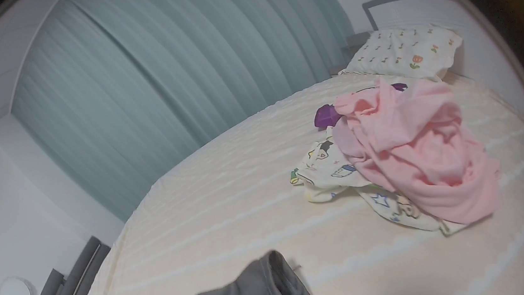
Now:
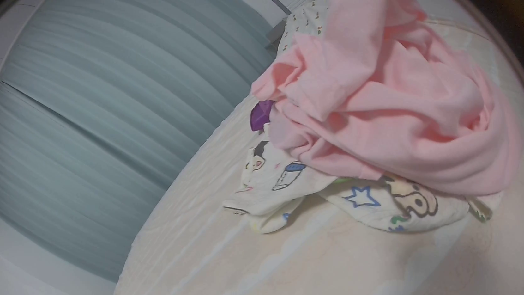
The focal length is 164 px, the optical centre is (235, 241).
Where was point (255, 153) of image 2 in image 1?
[321, 147]
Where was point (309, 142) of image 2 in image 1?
[363, 157]
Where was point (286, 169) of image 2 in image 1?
[343, 167]
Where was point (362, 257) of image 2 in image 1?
[371, 230]
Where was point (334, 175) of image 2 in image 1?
[370, 181]
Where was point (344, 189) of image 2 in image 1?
[372, 192]
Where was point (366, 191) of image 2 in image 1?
[384, 198]
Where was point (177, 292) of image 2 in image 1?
[219, 228]
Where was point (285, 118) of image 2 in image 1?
[353, 135]
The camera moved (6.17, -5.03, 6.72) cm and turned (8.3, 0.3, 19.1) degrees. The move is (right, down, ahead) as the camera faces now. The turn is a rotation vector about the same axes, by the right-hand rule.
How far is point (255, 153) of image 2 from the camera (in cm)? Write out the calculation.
Match in image 1: (321, 147)
Lens distortion: too large to triangulate
Estimated depth ≈ 17.8 cm
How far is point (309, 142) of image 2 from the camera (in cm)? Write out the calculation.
Match in image 1: (363, 157)
Lens distortion: too large to triangulate
Estimated depth ≈ 9.8 cm
